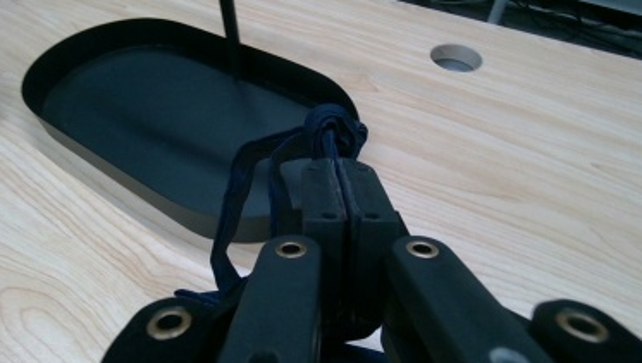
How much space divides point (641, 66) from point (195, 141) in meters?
0.414

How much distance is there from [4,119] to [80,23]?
167 mm

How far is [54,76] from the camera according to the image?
0.329 m

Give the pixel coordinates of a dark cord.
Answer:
(284, 155)

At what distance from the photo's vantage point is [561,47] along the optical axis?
1.257 ft

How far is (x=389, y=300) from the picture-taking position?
0.257 feet

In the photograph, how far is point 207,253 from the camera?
22.9 cm

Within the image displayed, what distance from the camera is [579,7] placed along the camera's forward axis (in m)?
1.665

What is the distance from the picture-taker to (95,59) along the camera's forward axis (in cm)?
35.7

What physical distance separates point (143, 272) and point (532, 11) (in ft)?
6.741

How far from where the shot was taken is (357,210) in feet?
0.278

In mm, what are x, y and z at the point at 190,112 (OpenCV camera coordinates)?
(-110, -58, 310)

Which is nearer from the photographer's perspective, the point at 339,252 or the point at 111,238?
the point at 339,252

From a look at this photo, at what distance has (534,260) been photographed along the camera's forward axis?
9.13 inches

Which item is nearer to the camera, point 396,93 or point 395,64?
point 396,93

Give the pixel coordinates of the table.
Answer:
[543, 143]

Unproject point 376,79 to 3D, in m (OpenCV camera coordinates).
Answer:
(0.050, -0.093, 0.345)

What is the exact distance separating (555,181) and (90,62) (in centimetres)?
41.7

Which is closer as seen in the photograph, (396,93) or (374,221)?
(374,221)
